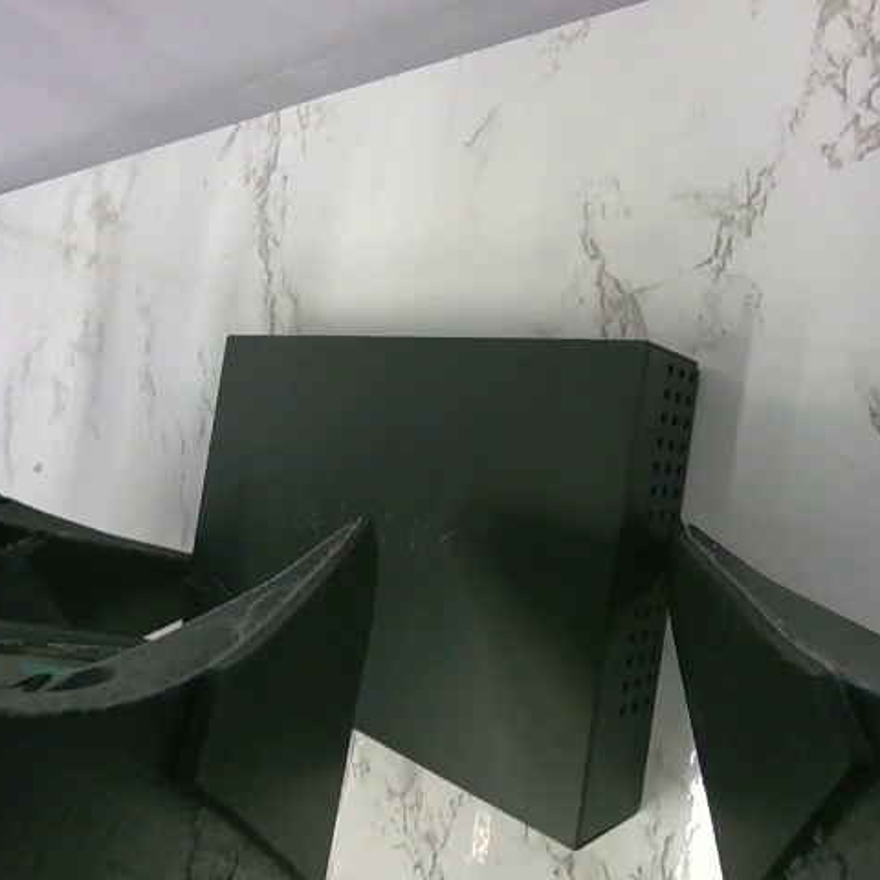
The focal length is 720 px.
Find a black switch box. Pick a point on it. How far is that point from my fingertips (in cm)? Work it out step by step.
Where the fingertips would meet: at (518, 542), depth ≈ 14.9 cm
Black switch box: at (514, 468), depth ≈ 15.5 cm
Forward = object depth - fingertip depth = 15.5 - 14.9 = 0.6 cm
Right of the fingertips ≈ -0.1 cm
Down from the fingertips ≈ -1.5 cm
Straight-line distance = √(forward² + right² + down²) = √(0.6² + (-0.1)² + (-1.5)²) = 1.6 cm
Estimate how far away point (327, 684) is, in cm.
11.3
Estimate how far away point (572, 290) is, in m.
0.182
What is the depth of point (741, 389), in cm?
15.2
